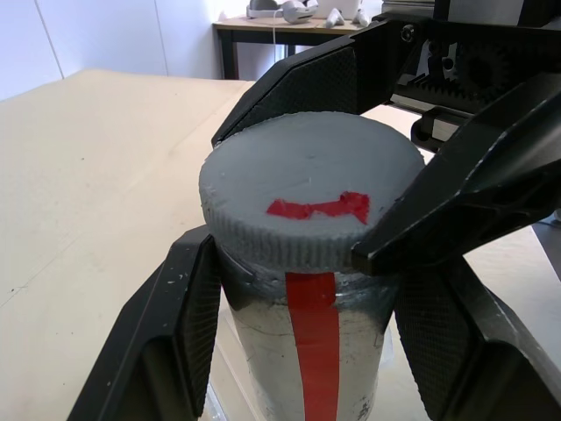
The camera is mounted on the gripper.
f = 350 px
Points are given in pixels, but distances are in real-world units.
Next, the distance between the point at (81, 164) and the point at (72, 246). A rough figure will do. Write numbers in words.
seven inches

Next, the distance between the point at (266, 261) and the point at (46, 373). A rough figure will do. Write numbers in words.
nine inches

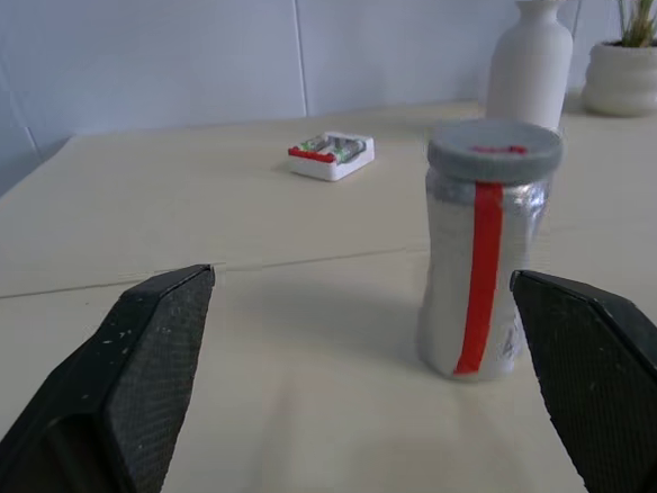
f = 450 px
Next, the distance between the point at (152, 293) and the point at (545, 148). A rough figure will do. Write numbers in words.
five inches

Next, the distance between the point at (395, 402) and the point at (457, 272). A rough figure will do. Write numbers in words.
three inches

